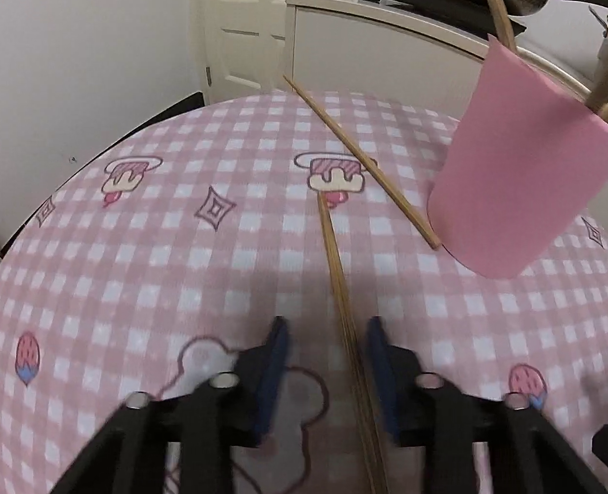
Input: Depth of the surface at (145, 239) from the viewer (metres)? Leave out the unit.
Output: 0.156
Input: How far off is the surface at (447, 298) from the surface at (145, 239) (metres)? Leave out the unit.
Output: 0.168
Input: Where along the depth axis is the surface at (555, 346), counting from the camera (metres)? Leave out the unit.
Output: 0.118
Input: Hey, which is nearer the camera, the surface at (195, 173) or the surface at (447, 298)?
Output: surface at (447, 298)
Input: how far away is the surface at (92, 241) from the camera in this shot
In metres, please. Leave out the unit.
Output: 0.154
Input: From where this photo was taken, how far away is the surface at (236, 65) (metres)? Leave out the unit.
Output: 1.188
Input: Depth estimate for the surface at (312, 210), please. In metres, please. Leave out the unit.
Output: 0.169
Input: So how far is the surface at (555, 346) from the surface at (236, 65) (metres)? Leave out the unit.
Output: 1.479
